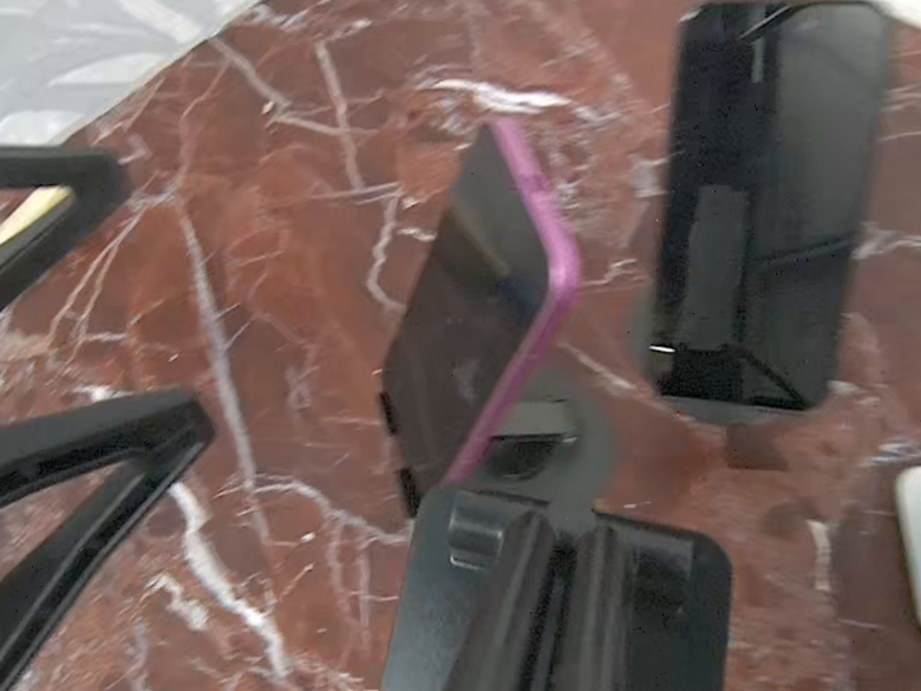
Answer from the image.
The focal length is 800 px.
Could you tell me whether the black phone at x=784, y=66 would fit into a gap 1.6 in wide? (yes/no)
No.
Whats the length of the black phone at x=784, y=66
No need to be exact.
6 in.
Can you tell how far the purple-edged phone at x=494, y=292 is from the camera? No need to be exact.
10 in.
